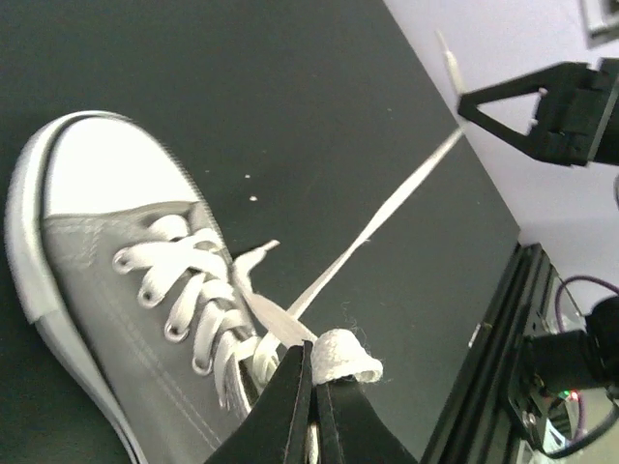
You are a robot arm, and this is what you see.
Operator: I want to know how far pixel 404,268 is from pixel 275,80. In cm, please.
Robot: 20.9 centimeters
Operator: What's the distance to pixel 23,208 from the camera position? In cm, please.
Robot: 16.3 centimeters
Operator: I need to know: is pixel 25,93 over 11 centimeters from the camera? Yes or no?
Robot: yes
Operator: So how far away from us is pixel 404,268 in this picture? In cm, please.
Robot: 35.9 centimeters
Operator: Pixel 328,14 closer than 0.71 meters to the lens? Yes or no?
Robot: yes
